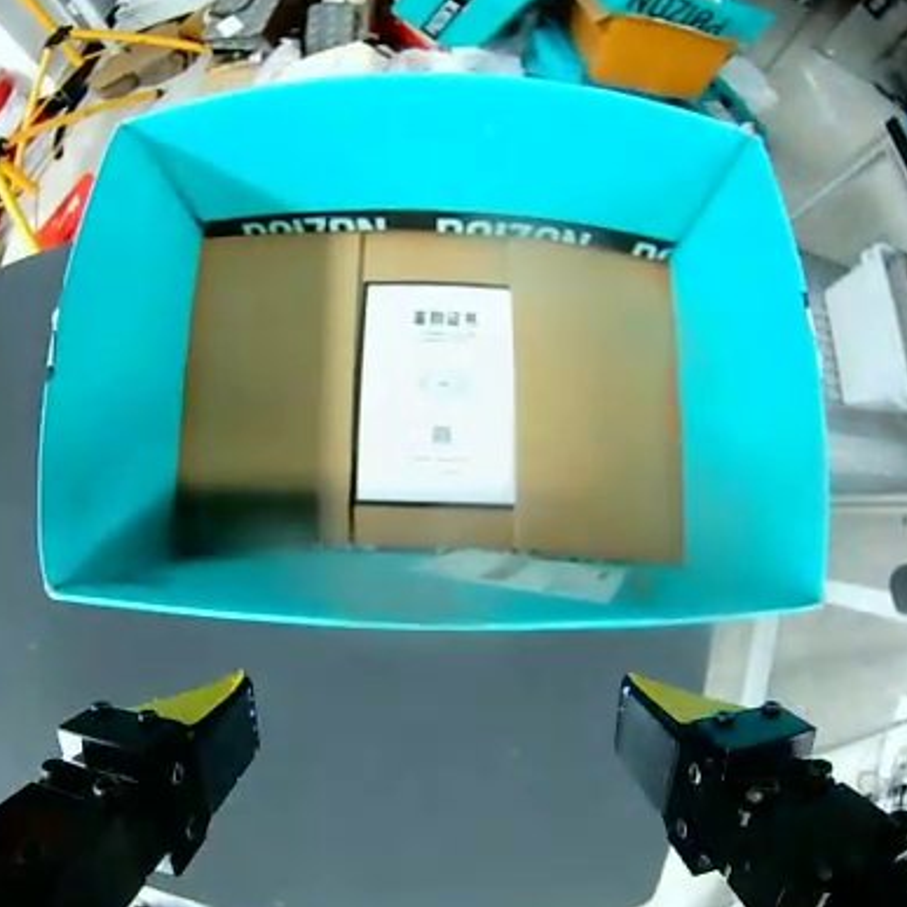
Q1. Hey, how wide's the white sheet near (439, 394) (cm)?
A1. 11.1cm

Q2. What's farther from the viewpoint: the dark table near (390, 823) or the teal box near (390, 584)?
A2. The dark table

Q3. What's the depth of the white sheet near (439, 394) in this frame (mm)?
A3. 347mm

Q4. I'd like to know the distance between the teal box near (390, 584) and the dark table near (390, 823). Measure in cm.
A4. 25.3cm

